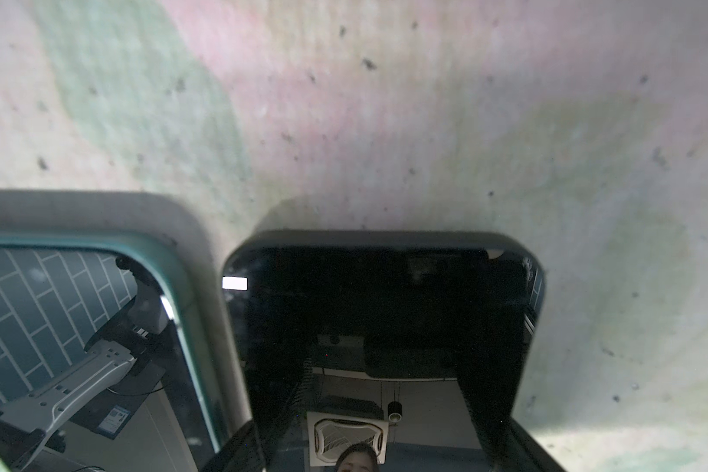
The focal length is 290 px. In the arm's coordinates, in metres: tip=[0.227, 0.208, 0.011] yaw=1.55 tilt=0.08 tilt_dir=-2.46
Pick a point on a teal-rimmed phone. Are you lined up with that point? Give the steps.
Teal-rimmed phone: at (63, 330)
Spot straight below the gripper: (370, 433)
Gap right in the image ≈ -0.075 m
Gap up in the image ≈ 0.042 m
Image right, in the arm's axes = (cos(yaw), sin(yaw)) = (cos(1.55), sin(1.55)) = (0.021, 1.000)
Image up, in the arm's axes = (-sin(yaw), cos(yaw)) = (-1.000, 0.021)
Move = gap right × image right + gap up × image up = -0.075 × (0.021, 1.000) + 0.042 × (-1.000, 0.021) = (-0.044, -0.074) m
Target = tip + move = (0.227, 0.208) + (-0.044, -0.074) = (0.183, 0.134) m
Length of the move = √((-0.044)² + (-0.074)²) = 0.086 m
Lined up (within 0.02 m)? 0.086 ≥ 0.02, so no
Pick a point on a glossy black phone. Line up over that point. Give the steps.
Glossy black phone: at (378, 330)
Spot straight below the gripper: (370, 433)
Gap right in the image ≈ 0.002 m
Gap up in the image ≈ 0.043 m
Image right, in the arm's axes = (cos(yaw), sin(yaw)) = (cos(1.55), sin(1.55)) = (0.021, 1.000)
Image up, in the arm's axes = (-sin(yaw), cos(yaw)) = (-1.000, 0.021)
Move = gap right × image right + gap up × image up = 0.002 × (0.021, 1.000) + 0.043 × (-1.000, 0.021) = (-0.043, 0.003) m
Target = tip + move = (0.227, 0.208) + (-0.043, 0.003) = (0.184, 0.211) m
Length of the move = √((-0.043)² + 0.003²) = 0.043 m
Already lined up (within 0.02 m)? 0.043 ≥ 0.02, so no
